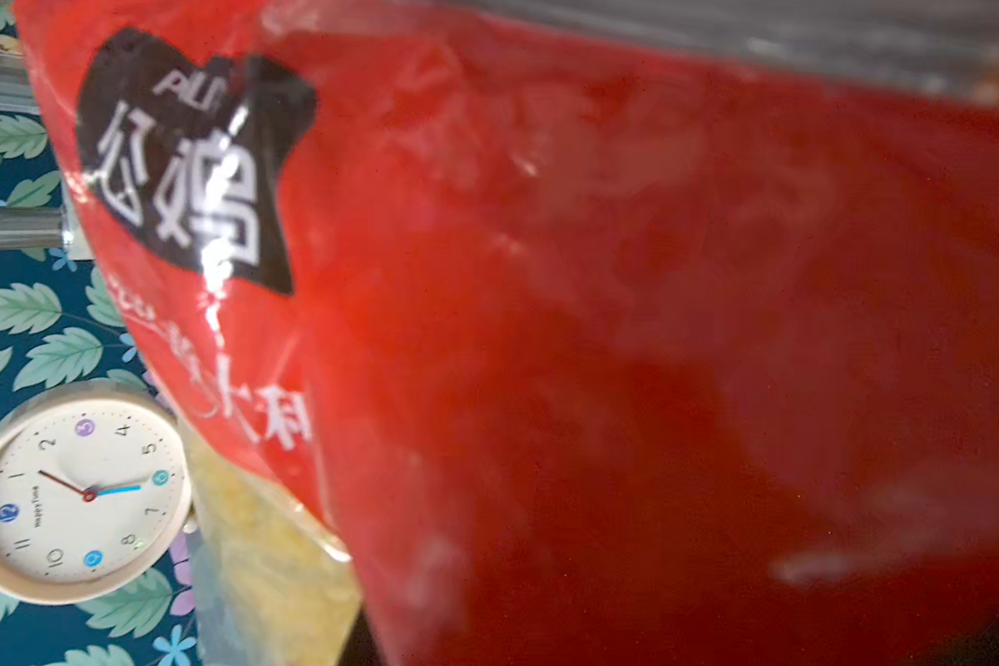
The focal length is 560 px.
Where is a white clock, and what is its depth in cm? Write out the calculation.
Position in the image: (75, 489)
Edges: (47, 392), (96, 597)
Span in pixels = √((96 - 47)² + (597 - 392)²) = 211 px
Physical span ≈ 12.9 cm
Distance = focal length × physical span / span in pixels = 560 × 12.9 / 211 = 34.2 cm
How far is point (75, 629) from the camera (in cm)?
44.4
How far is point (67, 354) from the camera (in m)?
0.510
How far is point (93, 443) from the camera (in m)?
0.351
